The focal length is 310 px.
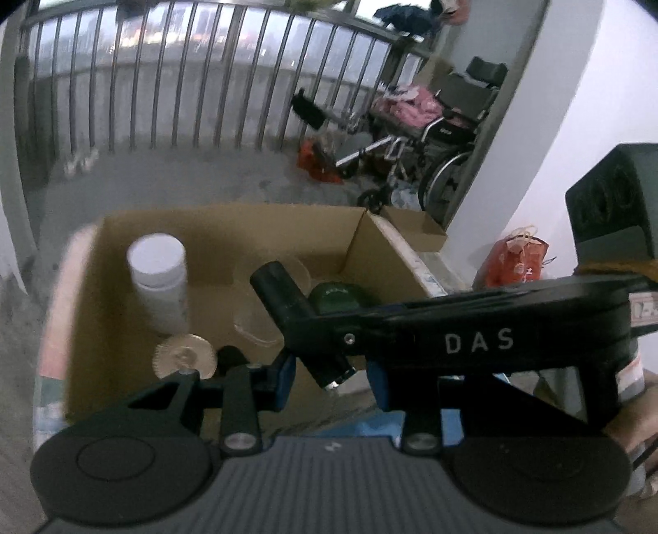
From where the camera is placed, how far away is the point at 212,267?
0.345 metres

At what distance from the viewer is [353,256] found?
0.400 meters

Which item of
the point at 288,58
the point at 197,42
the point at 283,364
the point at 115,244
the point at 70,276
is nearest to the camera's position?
the point at 283,364

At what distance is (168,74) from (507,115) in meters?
1.914

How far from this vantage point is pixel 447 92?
160.0 centimetres

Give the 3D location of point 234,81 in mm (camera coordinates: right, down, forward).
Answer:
(-620, -1274, 1592)

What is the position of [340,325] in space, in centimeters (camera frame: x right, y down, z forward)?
(0.3, 1.5, 10.3)

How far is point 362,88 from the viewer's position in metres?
1.925

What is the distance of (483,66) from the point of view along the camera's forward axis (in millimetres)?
1409

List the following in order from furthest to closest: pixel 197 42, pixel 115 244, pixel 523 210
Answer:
pixel 197 42 → pixel 523 210 → pixel 115 244

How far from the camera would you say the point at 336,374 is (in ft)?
0.439

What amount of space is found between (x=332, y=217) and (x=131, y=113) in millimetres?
1955

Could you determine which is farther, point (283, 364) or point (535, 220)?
point (535, 220)

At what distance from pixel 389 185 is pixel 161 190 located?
3.906ft

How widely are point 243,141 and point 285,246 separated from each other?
6.199 ft

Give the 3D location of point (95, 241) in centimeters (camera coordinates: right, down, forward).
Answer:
(-22.3, -3.7, 22.6)

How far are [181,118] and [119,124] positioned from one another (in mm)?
439

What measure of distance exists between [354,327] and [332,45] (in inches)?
85.57

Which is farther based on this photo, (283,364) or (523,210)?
(523,210)

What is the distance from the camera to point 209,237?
31.8 cm

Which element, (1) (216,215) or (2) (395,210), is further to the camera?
(2) (395,210)

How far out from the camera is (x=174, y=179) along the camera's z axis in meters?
1.435

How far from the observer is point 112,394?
21.6 cm
